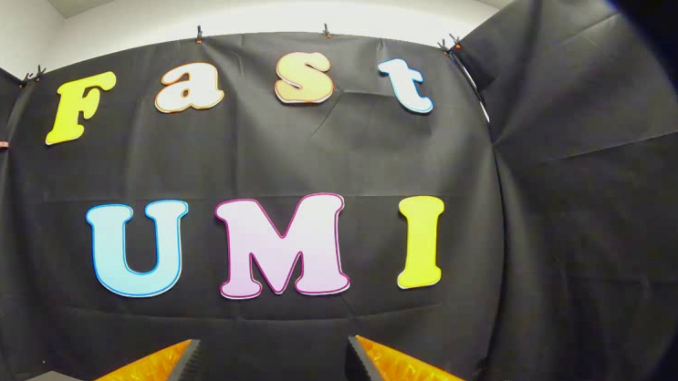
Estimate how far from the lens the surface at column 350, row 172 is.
From the viewpoint of this photo, the surface at column 350, row 172 is 0.690 m away.
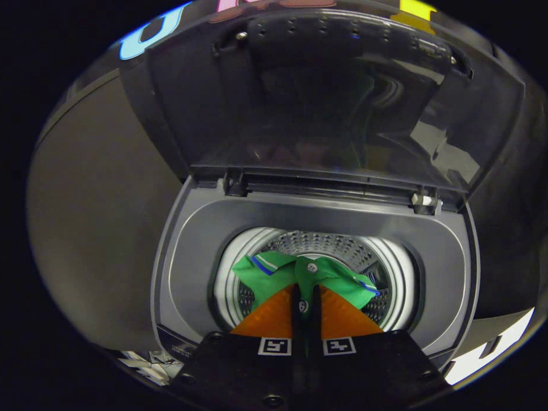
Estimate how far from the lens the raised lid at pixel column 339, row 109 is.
From the viewpoint of this photo, the raised lid at pixel column 339, row 109 is 0.136 m away.
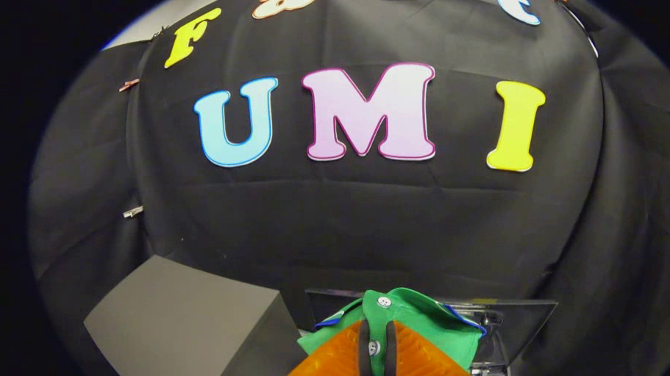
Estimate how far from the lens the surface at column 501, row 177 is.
From the viewpoint of this photo, the surface at column 501, row 177 is 0.598 m away.
